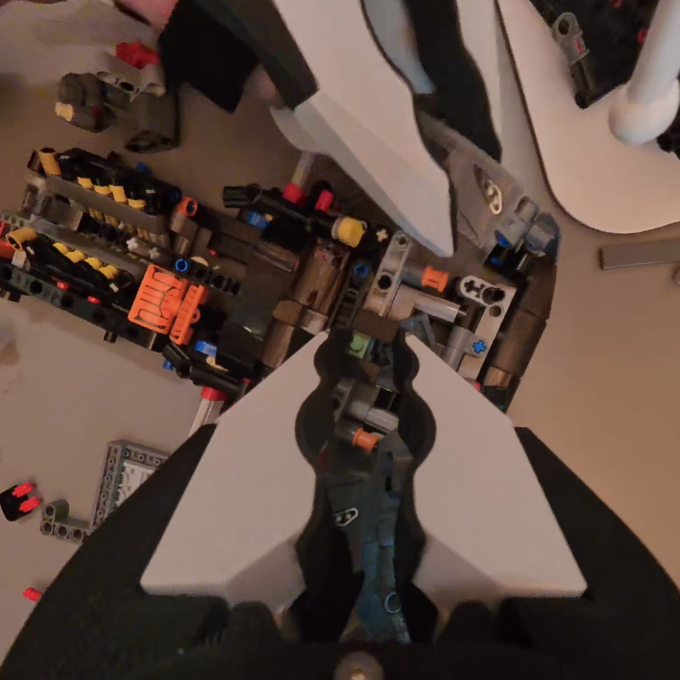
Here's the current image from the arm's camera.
point (x=33, y=339) distance from viewpoint	22.0 cm
point (x=568, y=203) distance to camera	16.8 cm
point (x=383, y=416) camera depth	15.3 cm
measured depth of point (x=563, y=392)	16.3 cm
point (x=563, y=392) to point (x=293, y=241) straight line	11.9 cm
closer one (point (x=293, y=241), point (x=570, y=662))	point (x=570, y=662)
range to point (x=299, y=304)	15.5 cm
spatial distance point (x=383, y=416) to point (x=568, y=203)	11.0 cm
